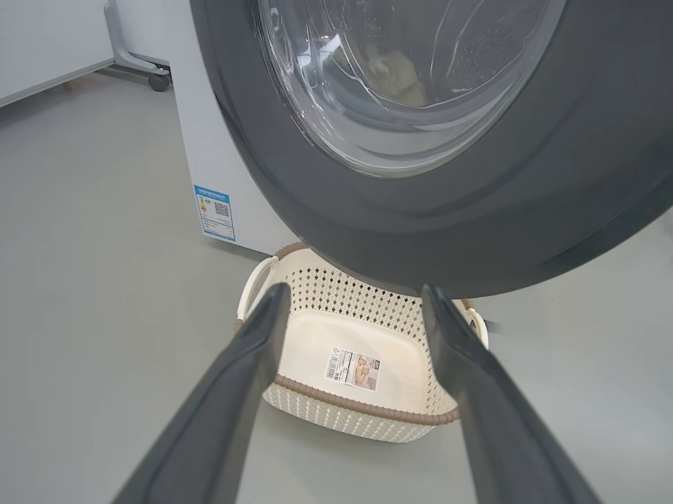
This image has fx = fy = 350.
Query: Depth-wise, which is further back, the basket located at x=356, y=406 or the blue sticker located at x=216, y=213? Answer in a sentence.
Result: As for the basket located at x=356, y=406 and the blue sticker located at x=216, y=213, the farther away is the blue sticker.
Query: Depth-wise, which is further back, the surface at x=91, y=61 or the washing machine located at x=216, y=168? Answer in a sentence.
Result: As for the surface at x=91, y=61 and the washing machine located at x=216, y=168, the farther away is the surface at x=91, y=61.
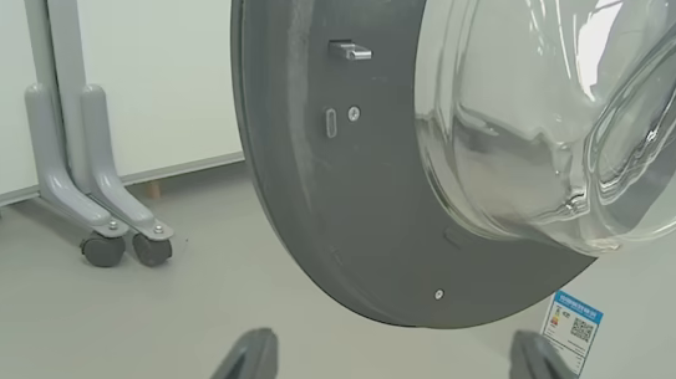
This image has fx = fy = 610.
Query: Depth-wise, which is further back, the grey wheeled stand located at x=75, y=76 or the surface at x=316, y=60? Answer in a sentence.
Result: As for the grey wheeled stand located at x=75, y=76 and the surface at x=316, y=60, the farther away is the grey wheeled stand located at x=75, y=76.
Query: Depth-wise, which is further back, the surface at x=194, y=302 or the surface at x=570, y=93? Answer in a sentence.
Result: As for the surface at x=194, y=302 and the surface at x=570, y=93, the farther away is the surface at x=194, y=302.
